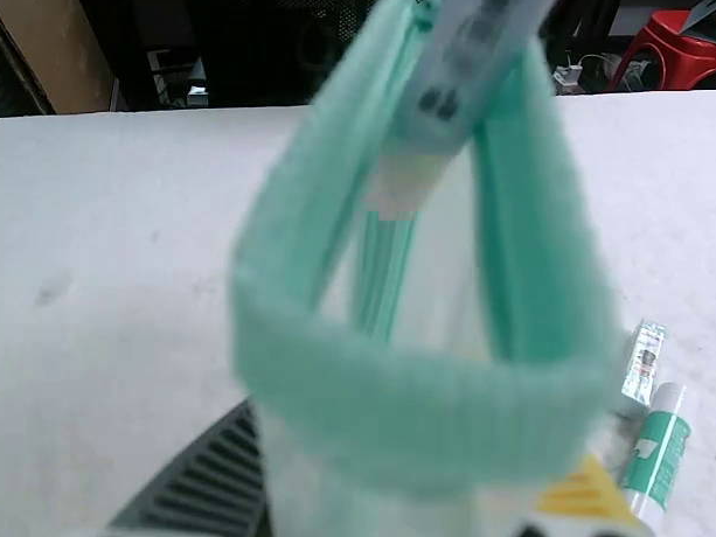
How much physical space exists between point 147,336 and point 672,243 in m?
0.337

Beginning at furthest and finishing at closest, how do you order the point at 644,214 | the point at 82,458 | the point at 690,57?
the point at 690,57 > the point at 644,214 > the point at 82,458

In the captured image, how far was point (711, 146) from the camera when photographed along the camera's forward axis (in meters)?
0.447

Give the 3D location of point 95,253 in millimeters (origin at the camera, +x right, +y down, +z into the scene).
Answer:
(-155, -9, 310)

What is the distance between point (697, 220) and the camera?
38.3 cm

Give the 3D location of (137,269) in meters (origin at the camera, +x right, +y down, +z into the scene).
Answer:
(-0.128, 0.000, 0.307)

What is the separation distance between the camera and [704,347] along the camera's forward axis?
308 millimetres

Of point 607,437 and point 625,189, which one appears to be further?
point 625,189

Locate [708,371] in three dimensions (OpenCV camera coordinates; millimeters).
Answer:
(193, 57, 298)

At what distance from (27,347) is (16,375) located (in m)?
0.016

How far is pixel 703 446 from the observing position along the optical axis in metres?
0.269

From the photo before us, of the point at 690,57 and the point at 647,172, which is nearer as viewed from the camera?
the point at 647,172

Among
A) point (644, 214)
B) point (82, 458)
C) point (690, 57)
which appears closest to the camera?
point (82, 458)

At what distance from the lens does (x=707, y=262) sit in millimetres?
355

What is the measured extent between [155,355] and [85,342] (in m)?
0.037

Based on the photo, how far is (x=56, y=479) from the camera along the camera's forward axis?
0.233 metres

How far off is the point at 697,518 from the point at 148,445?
25.5cm

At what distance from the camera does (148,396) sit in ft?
0.858

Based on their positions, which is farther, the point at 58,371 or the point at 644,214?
the point at 644,214

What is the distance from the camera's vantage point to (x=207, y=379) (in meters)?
0.272

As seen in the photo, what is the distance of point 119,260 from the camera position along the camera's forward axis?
309 millimetres

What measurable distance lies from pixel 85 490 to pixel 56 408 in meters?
0.045

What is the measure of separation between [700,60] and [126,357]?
1508 mm
